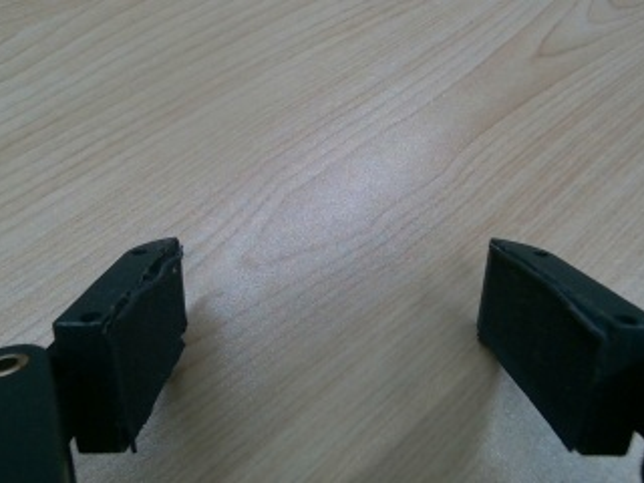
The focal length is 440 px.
If I'm looking through this camera, how far away is the point at 27,212? Roughly is fine.
5in.
In three-dimensional space, how far apart are the point at 27,212 and the point at 21,43? Roughly is fine.
3in.
The point at 69,204 is how far from the point at 554,320? Roughly is fine.
5in.
